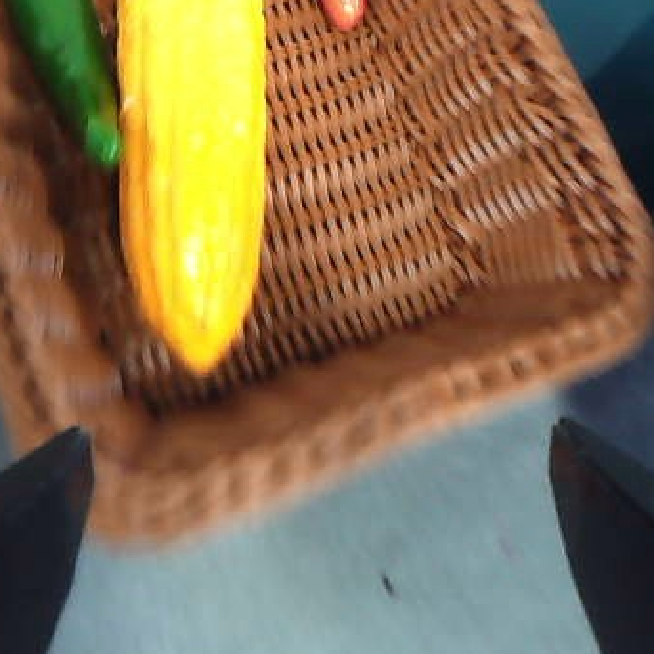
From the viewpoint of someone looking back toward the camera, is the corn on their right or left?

right

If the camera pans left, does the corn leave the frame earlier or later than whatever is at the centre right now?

later

